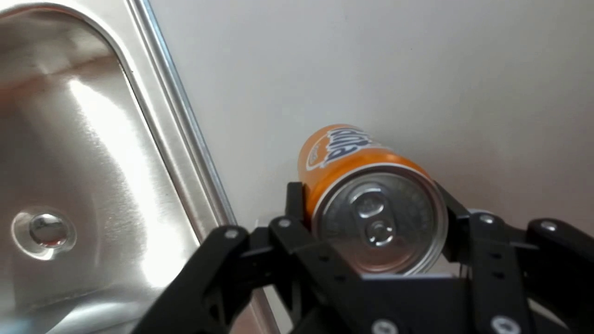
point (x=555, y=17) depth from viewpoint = 25.5 cm
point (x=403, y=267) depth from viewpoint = 14.9 cm
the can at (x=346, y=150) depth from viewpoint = 16.3 cm
